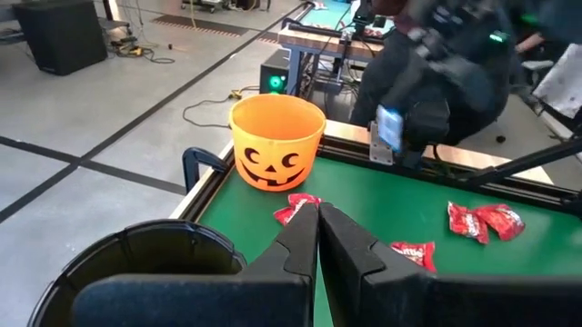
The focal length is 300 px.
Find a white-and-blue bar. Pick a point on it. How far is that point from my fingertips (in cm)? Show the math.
Where the fingertips would meet: at (320, 217), depth ≈ 11.0 cm
White-and-blue bar: at (390, 128), depth ≈ 41.9 cm
Ahead = object depth - fingertip depth = 41.9 - 11.0 = 30.9 cm
Right of the fingertips ≈ 12.9 cm
Down from the fingertips ≈ -7.3 cm
Straight-line distance = sqrt(ahead^2 + right^2 + down^2) = sqrt(30.9^2 + 12.9^2 + (-7.3)^2) = 34.3 cm
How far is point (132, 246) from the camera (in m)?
0.316
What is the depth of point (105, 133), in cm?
213.7
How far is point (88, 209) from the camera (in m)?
1.568
